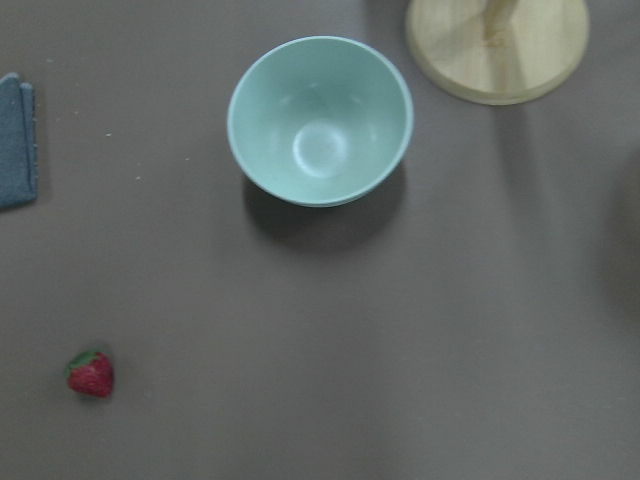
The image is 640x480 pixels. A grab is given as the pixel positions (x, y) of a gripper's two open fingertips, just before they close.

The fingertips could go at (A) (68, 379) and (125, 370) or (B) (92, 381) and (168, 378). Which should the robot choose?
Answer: A

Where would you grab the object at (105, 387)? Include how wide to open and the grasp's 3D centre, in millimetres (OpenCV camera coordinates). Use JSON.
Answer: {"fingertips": [[66, 364], [126, 387]], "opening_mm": 54, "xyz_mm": [-174, 106, 358]}

